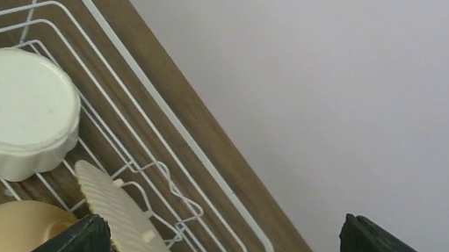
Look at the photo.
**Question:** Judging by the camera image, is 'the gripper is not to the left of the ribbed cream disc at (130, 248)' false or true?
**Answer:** True.

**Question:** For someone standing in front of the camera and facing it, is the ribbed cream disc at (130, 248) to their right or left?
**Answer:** Right.

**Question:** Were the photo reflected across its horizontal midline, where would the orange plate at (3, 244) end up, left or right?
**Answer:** Left.

